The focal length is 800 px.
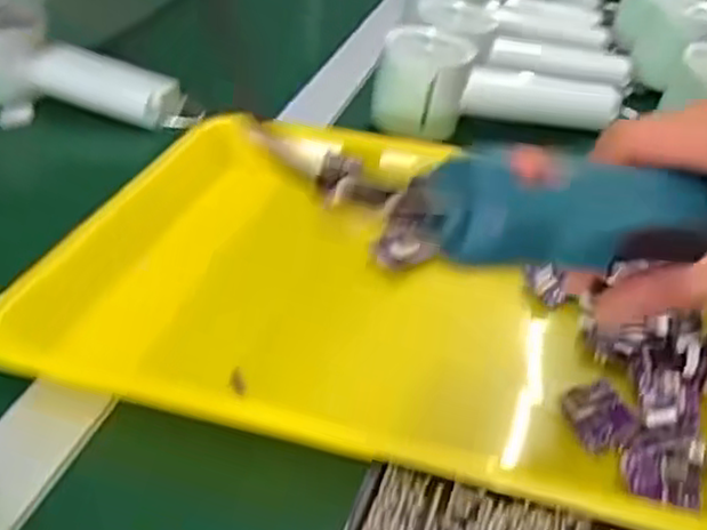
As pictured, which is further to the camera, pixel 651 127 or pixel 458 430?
pixel 458 430

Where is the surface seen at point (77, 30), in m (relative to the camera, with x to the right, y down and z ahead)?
(-0.456, -0.388, 1.344)

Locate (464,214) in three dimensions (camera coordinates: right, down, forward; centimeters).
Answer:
(3.2, -1.4, 22.7)

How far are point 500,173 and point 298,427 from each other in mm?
136

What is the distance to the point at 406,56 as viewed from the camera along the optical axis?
0.539 m

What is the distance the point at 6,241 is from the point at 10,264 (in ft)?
0.065

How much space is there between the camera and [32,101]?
0.609m

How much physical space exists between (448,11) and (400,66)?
0.328 feet

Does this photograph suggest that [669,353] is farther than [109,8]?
No

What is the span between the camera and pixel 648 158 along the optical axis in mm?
284

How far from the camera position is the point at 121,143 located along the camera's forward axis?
24.49 inches

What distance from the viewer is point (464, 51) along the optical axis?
0.545 meters

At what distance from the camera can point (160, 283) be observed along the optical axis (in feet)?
1.290

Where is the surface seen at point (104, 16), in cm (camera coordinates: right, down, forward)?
(-41.8, -41.8, 136.5)

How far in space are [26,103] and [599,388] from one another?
473mm

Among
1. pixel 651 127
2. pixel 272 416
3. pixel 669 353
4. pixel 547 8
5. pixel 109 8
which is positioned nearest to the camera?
pixel 651 127

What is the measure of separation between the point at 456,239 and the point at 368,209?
0.029 metres

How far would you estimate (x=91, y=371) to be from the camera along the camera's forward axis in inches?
13.19

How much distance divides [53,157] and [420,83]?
0.960 ft

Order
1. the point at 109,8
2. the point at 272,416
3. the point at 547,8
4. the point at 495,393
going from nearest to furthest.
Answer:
the point at 272,416, the point at 495,393, the point at 547,8, the point at 109,8

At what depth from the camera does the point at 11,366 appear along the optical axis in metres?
0.338

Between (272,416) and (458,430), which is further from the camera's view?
(458,430)

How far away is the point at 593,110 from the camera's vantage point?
1.875 feet
